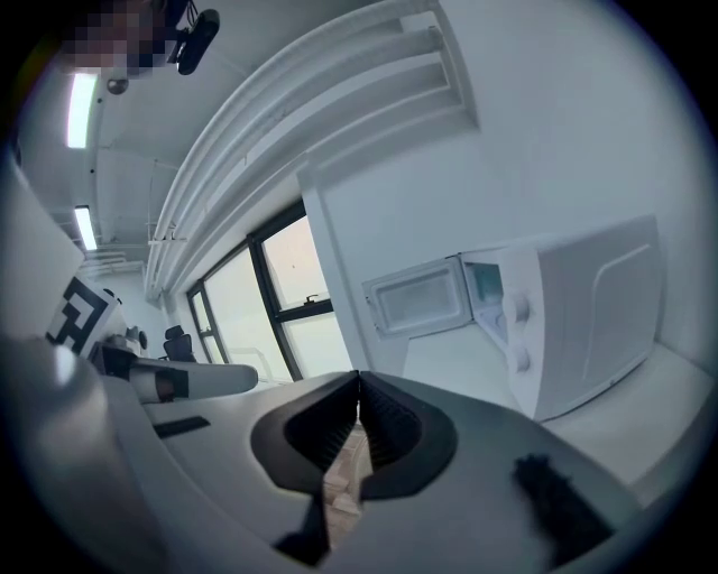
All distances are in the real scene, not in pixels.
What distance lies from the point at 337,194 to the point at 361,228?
251 millimetres

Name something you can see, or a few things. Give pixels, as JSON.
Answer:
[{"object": "microwave", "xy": [572, 314]}]

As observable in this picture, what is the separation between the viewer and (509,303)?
160mm

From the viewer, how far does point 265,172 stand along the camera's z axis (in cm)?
97.9

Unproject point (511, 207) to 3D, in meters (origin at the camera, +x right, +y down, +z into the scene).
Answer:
(0.675, -0.358, 0.573)

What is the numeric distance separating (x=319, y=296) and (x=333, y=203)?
28.49 inches

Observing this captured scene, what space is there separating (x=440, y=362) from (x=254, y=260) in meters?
1.679

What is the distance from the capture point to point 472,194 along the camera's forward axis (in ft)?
2.074

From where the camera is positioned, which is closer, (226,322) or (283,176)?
(283,176)

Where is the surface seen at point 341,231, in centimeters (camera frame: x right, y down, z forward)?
(-10.7, -30.0, 88.4)

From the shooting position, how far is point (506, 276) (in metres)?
0.176

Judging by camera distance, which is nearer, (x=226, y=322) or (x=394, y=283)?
(x=394, y=283)

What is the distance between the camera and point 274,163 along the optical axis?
940mm

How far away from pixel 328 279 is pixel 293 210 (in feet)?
2.527

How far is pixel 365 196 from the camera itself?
0.811 meters

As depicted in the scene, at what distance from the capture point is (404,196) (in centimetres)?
74.4

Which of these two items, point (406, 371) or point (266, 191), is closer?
point (406, 371)

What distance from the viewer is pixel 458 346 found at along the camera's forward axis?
43.3cm
